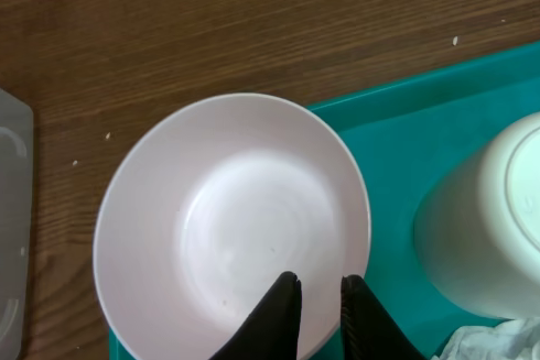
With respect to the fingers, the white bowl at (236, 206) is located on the left.
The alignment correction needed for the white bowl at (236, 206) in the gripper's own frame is 4.4 cm left and 3.1 cm down.
